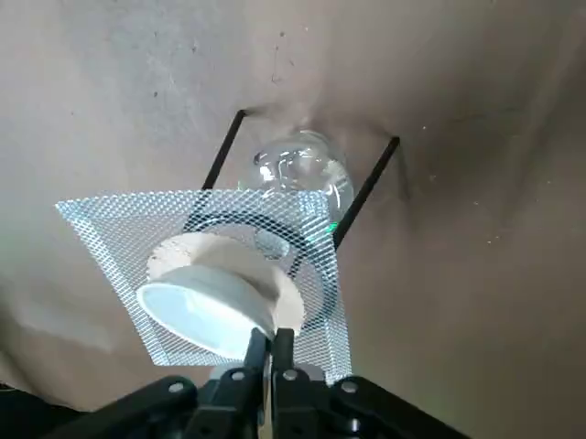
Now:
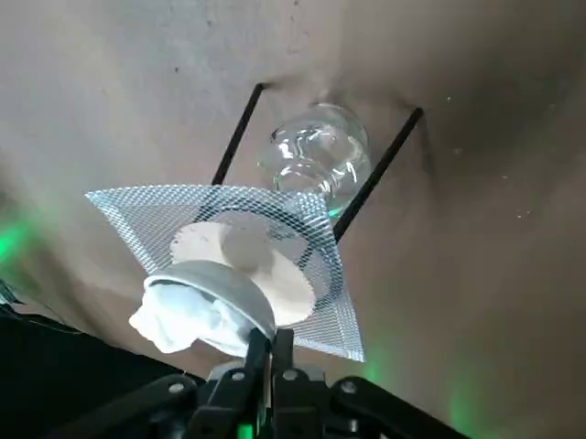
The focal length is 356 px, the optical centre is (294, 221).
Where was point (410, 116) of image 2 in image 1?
[389, 143]
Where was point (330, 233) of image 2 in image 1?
[330, 241]
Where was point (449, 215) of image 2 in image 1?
[425, 243]
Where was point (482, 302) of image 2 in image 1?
[458, 333]
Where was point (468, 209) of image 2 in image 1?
[443, 237]
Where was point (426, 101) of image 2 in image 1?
[403, 130]
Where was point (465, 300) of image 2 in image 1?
[442, 332]
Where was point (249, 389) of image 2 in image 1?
on the gripper
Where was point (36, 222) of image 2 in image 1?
out of view
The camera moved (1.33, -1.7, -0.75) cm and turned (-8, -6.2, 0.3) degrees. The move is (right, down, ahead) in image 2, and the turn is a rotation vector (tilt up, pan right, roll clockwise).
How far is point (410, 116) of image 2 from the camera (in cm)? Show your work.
Same point in image 1: (389, 143)
Lens distortion: small
Without the rotation = (389, 143) rotated by (8, 6.2, -0.3) degrees = (436, 84)
Parallax in y = 84 - 116 = -32 px
Pixels from centre = 84 - 221 = -137 px
Depth = (focal length * move down - pixels from centre * move ahead) / parallax = (356 * (-1.7) - (-137) * (-0.75)) / (-32) = (-605.2 - 102.75) / (-32) = -707.95 / (-32) = 22.1 cm
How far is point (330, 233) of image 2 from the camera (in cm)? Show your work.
Same point in image 1: (330, 241)
Lens distortion: small
Without the rotation = (330, 241) rotated by (8, 6.2, -0.3) degrees = (370, 191)
Parallax in y = 191 - 233 = -42 px
Pixels from centre = 191 - 221 = -30 px
Depth = (focal length * move down - pixels from centre * move ahead) / parallax = (356 * (-1.7) - (-30) * (-0.75)) / (-42) = (-605.2 - 22.5) / (-42) = -627.7 / (-42) = 14.9 cm
